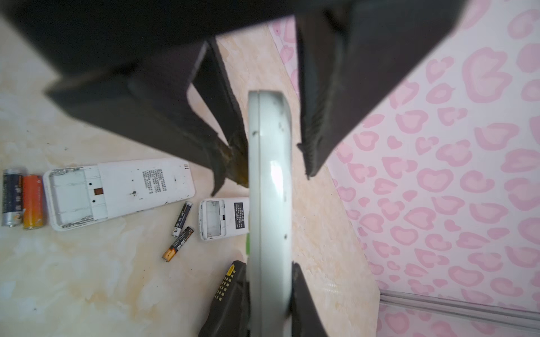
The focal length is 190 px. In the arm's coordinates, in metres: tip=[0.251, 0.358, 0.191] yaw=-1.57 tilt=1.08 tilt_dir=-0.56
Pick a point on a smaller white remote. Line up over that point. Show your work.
Smaller white remote: pixel (224, 217)
Spot straight below the gripper: (151, 261)
Offset right in the image ≈ 0.081 m
Offset up in the image ≈ 0.053 m
Image right, in the arm's axes = (cos(yaw), sin(yaw)) = (cos(-1.57), sin(-1.57)) = (0.001, -1.000)
Image up, in the arm's axes = (-sin(yaw), cos(yaw)) = (1.000, 0.001)
Move = offset right * image right + offset up * image up = 0.081 * (0.001, -1.000) + 0.053 * (1.000, 0.001) = (0.053, -0.081) m
New position = tip + move = (0.251, 0.358) + (0.053, -0.081) = (0.304, 0.277) m
Length of the move = sqrt(0.053^2 + (-0.081)^2) = 0.097 m
Lined up before the move (within 0.02 m)? 0.097 >= 0.02, so no
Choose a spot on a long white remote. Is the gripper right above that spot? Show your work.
Long white remote: pixel (117, 192)
Spot straight below the gripper: (151, 261)
Offset right in the image ≈ -0.050 m
Offset up in the image ≈ 0.062 m
Image right, in the arm's axes = (cos(yaw), sin(yaw)) = (cos(-1.57), sin(-1.57)) = (0.001, -1.000)
Image up, in the arm's axes = (-sin(yaw), cos(yaw)) = (1.000, 0.001)
Move = offset right * image right + offset up * image up = -0.050 * (0.001, -1.000) + 0.062 * (1.000, 0.001) = (0.062, 0.050) m
New position = tip + move = (0.251, 0.358) + (0.062, 0.050) = (0.313, 0.408) m
Length of the move = sqrt(0.062^2 + 0.050^2) = 0.080 m
Lined up (within 0.02 m)? 0.080 >= 0.02, so no
